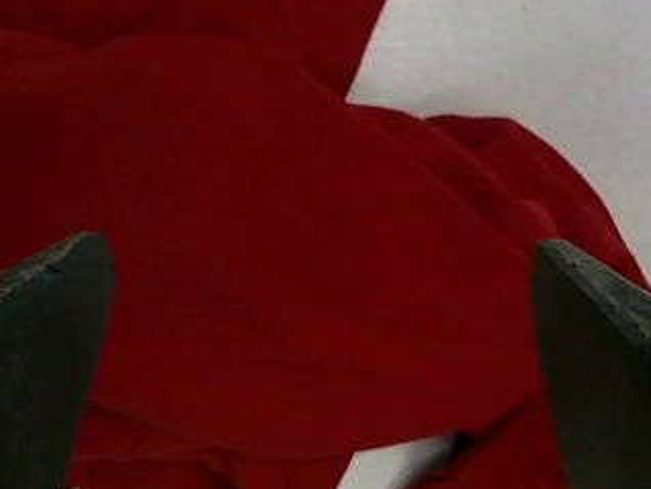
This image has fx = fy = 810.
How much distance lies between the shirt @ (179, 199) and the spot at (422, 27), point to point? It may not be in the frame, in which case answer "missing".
Roughly 0.122 m.
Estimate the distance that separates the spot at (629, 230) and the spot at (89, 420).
Roughly 0.237 m.
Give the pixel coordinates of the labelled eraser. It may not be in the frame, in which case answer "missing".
missing
